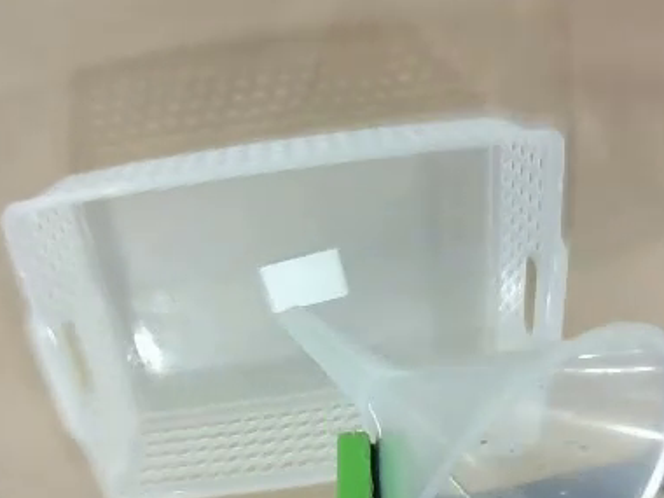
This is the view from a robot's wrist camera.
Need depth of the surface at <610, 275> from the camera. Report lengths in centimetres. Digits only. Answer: 43.2
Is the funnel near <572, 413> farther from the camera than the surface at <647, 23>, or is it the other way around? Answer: surface at <647, 23>
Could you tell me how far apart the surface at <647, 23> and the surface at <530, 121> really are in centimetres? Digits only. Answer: 10.4
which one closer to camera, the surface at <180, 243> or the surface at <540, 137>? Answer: surface at <540, 137>
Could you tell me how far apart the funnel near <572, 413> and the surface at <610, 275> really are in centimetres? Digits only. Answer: 31.2
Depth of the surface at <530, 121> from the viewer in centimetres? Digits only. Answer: 37.7
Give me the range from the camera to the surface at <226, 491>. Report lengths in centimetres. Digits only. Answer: 38.4
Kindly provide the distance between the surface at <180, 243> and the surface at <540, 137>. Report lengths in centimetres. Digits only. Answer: 22.4
